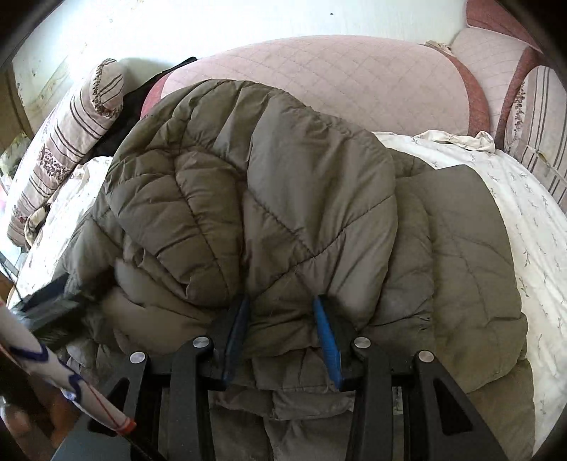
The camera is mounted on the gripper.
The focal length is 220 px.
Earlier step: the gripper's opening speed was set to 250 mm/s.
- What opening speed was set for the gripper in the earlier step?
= The gripper's opening speed was set to 250 mm/s.
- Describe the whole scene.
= A puffy, quilted grey-brown garment lies bunched up on a pale cover, with black gripper fingers with blue edges in front of it. Behind it are a pink padded backrest and patterned cushions. Another dark gripper shows at the left edge.
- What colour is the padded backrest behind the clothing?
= Dusty pink
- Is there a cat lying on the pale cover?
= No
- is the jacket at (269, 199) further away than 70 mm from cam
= yes
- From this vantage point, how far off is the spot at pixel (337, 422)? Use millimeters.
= 87
